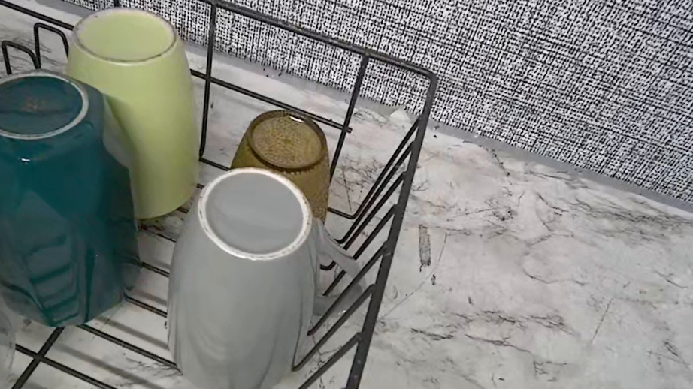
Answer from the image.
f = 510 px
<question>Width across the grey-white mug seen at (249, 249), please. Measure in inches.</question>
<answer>3.0 inches</answer>
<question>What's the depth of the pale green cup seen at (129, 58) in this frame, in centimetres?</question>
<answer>28.1 centimetres</answer>
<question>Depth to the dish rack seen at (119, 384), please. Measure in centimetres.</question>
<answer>30.2 centimetres</answer>
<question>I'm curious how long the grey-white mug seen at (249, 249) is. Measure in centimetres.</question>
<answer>11.6 centimetres</answer>
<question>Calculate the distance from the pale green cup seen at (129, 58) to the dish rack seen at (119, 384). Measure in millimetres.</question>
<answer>177 millimetres</answer>
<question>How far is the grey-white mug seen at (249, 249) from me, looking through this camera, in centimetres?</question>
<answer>21.7 centimetres</answer>
